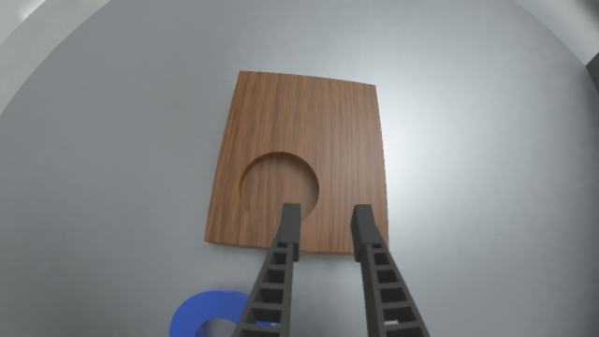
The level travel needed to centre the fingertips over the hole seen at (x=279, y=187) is 0.034 m.
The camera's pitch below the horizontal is 66 deg.
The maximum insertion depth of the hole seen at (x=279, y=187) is 0.010 m.
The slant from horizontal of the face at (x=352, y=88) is 0 deg.
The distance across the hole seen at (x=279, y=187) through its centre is 0.051 m.
